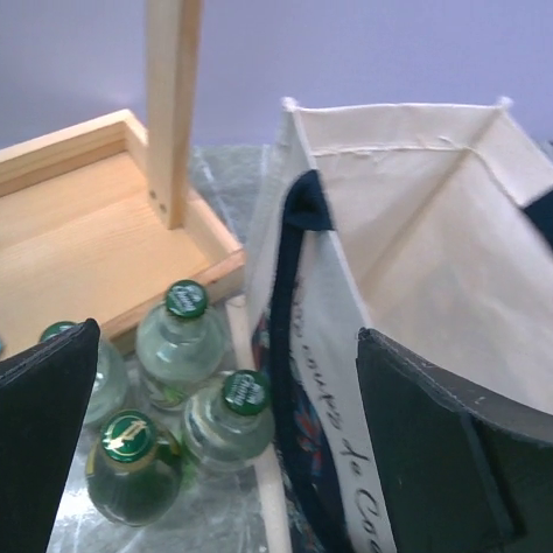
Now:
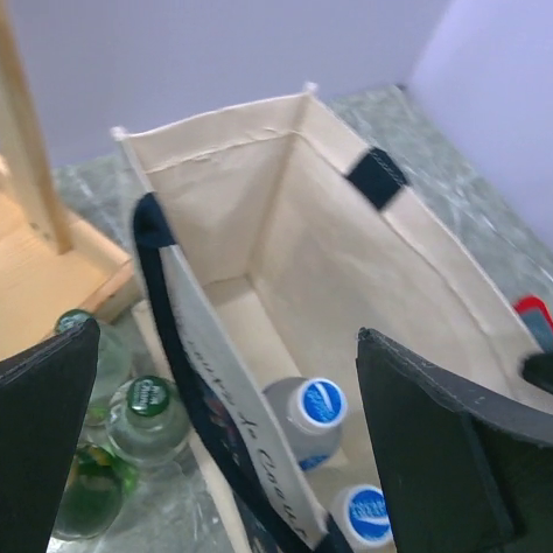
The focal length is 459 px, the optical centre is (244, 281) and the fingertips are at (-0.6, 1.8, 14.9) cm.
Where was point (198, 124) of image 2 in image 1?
[374, 114]
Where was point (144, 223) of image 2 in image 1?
[300, 201]
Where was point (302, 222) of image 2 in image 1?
[443, 252]
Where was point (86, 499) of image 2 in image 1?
[150, 485]
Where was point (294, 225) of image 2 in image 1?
[431, 254]
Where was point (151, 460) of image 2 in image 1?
[217, 462]
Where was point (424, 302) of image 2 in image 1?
out of view
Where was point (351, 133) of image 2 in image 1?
[545, 160]
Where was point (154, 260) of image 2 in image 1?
[295, 246]
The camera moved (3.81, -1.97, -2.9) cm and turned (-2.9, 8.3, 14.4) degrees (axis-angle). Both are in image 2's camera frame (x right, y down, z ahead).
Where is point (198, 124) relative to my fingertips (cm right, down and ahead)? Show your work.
In image 1: (374, 114)
Lens distortion: small
With the camera's turn undone = (374, 114) rotated by (2.9, -8.3, -14.4) degrees = (259, 73)
Parallax in x = 259 - 198 = 61 px
Pixels from centre = 259 - 244 = 15 px
Depth = (focal length · move right - pixels from centre · move ahead) / parallax = (459 · 3.81 - 15 · (-2.9)) / 61 = (1748.79 - (-43.5)) / 61 = 1792.29 / 61 = 29.4 cm
Right of the camera = (x - centre x) · depth / focal length = (198 - 244) · 29.4 / 459 = -2.9 cm
Down from the camera = (y - centre y) · depth / focal length = (124 - 281) · 29.4 / 459 = -10.1 cm
From the fingertips = (right, down, depth) - fingertips = (-2.9, -10.1, 29.4) - (-0.6, 1.8, 14.9) = (-2.3, -11.9, 14.5) cm
Is that point where the fingertips would close? no
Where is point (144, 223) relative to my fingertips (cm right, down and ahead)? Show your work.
In image 1: (300, 201)
Lens distortion: small
With the camera's turn undone = (300, 201) rotated by (2.9, -8.3, -14.4) degrees = (209, 174)
Parallax in x = 209 - 144 = 65 px
Pixels from centre = 209 - 244 = -35 px
Depth = (focal length · move right - pixels from centre · move ahead) / parallax = (459 · 3.81 - (-35) · (-2.9)) / 65 = (1748.79 - 101.5) / 65 = 1647.29 / 65 = 25.3 cm
Right of the camera = (x - centre x) · depth / focal length = (144 - 244) · 25.3 / 459 = -5.5 cm
Down from the camera = (y - centre y) · depth / focal length = (223 - 281) · 25.3 / 459 = -3.2 cm
From the fingertips = (right, down, depth) - fingertips = (-5.5, -3.2, 25.3) - (-0.6, 1.8, 14.9) = (-4.9, -5.0, 10.4) cm
Is that point where the fingertips would close? no
